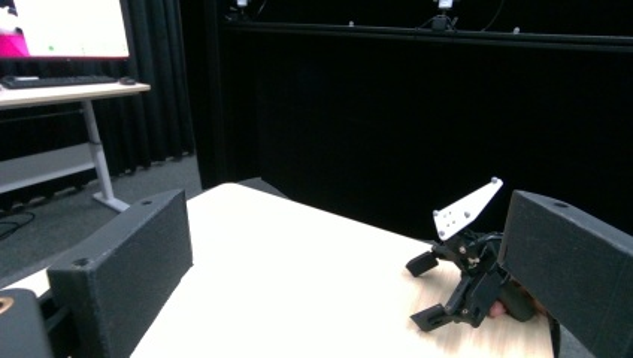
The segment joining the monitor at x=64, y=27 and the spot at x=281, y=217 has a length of 5.9 feet.
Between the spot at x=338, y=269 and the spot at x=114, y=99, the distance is 7.6 feet.
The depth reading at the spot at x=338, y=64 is 4.5 feet.
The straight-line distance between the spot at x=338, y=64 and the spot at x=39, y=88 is 4.5 feet.
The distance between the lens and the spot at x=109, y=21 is 5.8 feet.
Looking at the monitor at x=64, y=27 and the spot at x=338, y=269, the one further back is the monitor at x=64, y=27.
